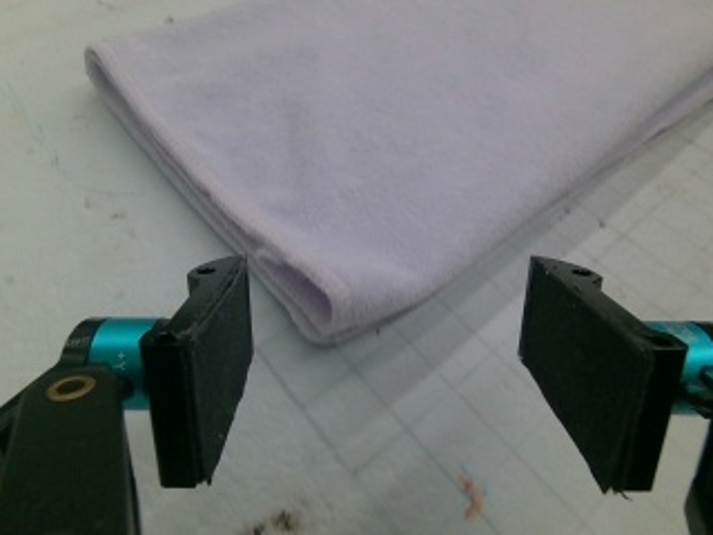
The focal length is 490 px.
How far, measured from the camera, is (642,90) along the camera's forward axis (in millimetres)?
229

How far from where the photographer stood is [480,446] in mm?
138

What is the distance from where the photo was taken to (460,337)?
0.16 metres

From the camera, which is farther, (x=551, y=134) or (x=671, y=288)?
(x=551, y=134)

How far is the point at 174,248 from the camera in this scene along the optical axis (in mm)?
170

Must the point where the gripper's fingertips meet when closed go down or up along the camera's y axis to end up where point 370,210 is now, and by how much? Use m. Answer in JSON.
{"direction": "up", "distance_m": 0.028}

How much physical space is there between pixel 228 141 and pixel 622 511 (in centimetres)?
17.8

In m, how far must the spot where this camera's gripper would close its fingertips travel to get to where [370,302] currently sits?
0.03

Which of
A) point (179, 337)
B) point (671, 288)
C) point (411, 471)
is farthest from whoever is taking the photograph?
point (671, 288)

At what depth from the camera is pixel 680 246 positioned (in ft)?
0.62

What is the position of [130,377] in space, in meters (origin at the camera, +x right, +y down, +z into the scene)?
(-0.035, 0.017, 0.074)

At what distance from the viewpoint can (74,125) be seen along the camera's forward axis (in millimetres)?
205

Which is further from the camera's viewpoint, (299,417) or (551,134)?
(551,134)

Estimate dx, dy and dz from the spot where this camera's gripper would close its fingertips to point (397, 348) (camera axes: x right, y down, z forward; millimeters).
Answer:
(7, 18, 40)

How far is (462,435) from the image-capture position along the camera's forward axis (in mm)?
140

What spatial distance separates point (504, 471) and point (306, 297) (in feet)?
0.24

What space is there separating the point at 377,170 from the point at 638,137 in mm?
128

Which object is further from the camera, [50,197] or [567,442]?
[50,197]

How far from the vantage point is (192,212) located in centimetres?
18.1

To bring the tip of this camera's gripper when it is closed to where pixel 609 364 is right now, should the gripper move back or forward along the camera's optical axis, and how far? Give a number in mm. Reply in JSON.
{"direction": "back", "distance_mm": 36}

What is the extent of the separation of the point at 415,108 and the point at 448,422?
13.3 centimetres

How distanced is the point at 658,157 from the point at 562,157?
2.23 inches

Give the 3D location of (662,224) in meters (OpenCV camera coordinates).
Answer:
(0.122, -0.017, 0.195)

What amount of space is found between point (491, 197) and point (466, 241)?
0.080ft

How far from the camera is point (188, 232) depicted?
175 millimetres

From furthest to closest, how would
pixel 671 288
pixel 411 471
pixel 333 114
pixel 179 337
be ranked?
pixel 333 114 > pixel 671 288 > pixel 411 471 > pixel 179 337

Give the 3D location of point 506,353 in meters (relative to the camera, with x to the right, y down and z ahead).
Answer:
(0.048, 0.027, 0.156)
